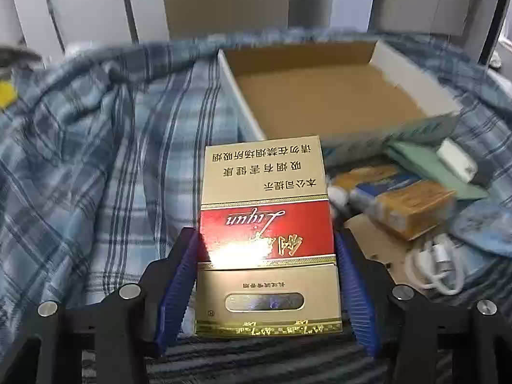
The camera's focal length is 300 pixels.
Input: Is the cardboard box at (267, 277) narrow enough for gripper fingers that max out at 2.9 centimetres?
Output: No
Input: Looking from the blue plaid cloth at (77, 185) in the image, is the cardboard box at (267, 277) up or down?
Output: down
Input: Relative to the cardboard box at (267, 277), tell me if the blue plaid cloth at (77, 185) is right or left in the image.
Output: left
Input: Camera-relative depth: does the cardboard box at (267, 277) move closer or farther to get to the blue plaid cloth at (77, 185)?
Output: farther
